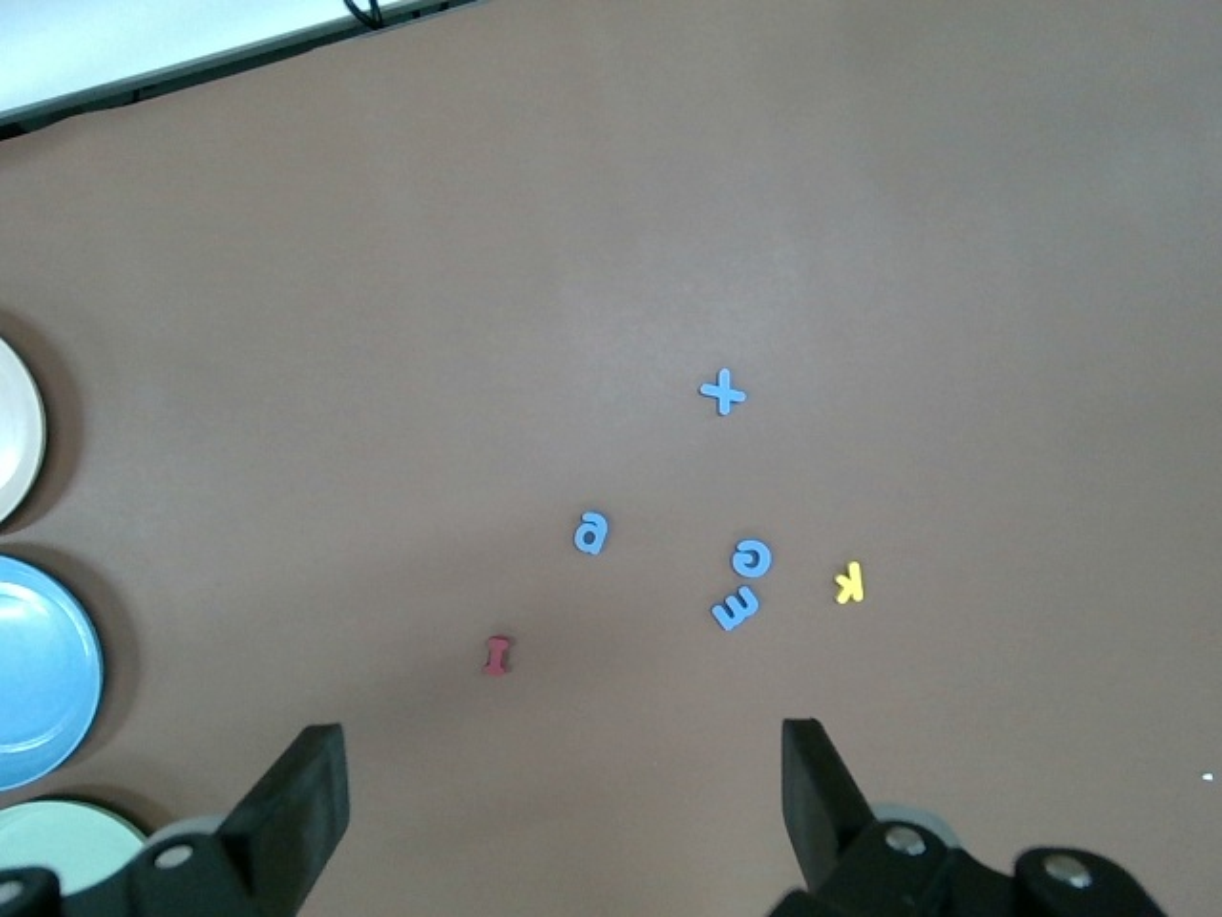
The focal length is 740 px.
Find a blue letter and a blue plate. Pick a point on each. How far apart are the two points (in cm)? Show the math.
Blue letter: at (592, 533), depth: about 61.5 cm
Blue plate: at (48, 639), depth: about 60.2 cm
Difference across the image: about 45.6 cm
Depth difference = 61.5 - 60.2 = 1.3 cm
Total distance = sqrt(difference across the image^2 + depth difference^2) = sqrt(45.6^2 + 1.3^2) = 45.6 cm
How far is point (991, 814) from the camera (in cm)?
64.0
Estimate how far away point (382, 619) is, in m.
0.620
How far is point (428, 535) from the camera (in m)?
0.616
